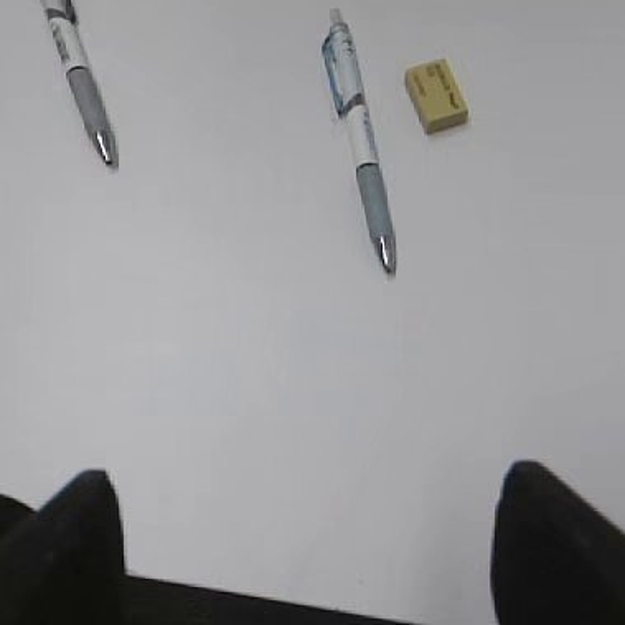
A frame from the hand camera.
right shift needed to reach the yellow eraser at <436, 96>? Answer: yes
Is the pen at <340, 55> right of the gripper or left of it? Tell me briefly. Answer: Hmm, right.
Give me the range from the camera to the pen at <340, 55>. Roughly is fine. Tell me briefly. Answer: Estimated at 403 millimeters.
